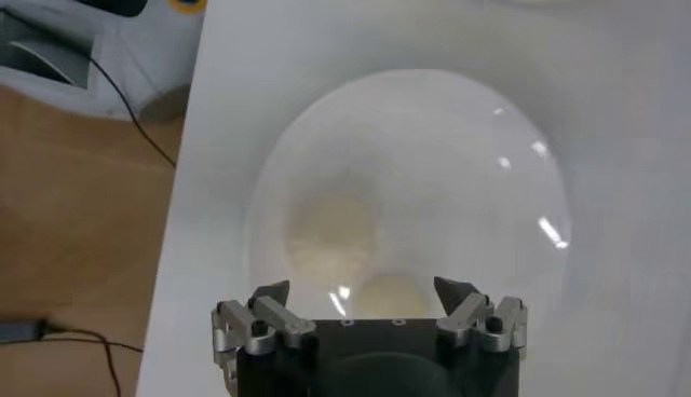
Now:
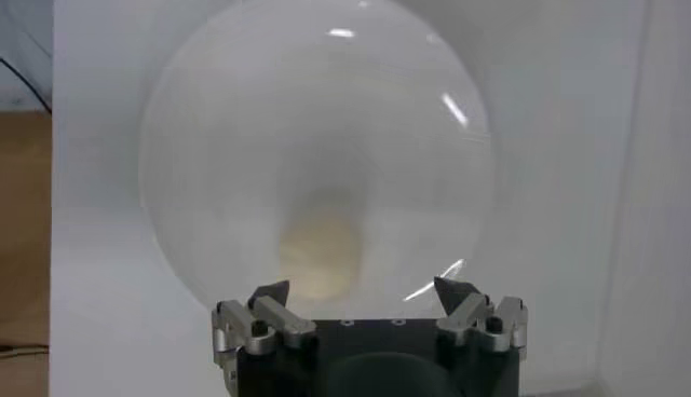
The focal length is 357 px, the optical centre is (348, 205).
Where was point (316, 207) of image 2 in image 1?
[393, 270]
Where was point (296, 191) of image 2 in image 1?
[377, 253]
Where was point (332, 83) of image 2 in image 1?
[423, 156]
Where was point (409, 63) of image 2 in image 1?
[499, 144]
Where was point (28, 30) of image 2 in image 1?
[133, 53]
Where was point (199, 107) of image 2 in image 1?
[303, 169]
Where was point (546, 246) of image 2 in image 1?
[611, 332]
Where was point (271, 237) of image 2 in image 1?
[348, 293]
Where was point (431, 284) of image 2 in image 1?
hidden
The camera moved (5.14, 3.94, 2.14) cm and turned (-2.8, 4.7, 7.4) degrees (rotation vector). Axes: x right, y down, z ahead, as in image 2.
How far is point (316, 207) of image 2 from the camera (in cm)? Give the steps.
Match in image 1: (393, 270)
Lens distortion: small
With the camera's turn undone = (393, 270) rotated by (2.8, -4.7, -7.4) degrees = (370, 247)
Parallax in x = 370 − 316 = 54 px
Pixels from centre = 370 − 348 = 22 px
Depth = (focal length × move right − pixels from centre × move ahead) / parallax = (357 × 5.14 − 22 × 2.14) / 54 = (1834.98 − 47.08) / 54 = 1787.9 / 54 = 33.1 cm
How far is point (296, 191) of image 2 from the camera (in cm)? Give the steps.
Match in image 1: (377, 253)
Lens distortion: small
With the camera's turn undone = (377, 253) rotated by (2.8, -4.7, -7.4) degrees = (352, 233)
Parallax in x = 352 − 296 = 56 px
Pixels from centre = 352 − 348 = 4 px
Depth = (focal length × move right − pixels from centre × move ahead) / parallax = (357 × 5.14 − 4 × 2.14) / 56 = (1834.98 − 8.56) / 56 = 1826.42 / 56 = 32.6 cm
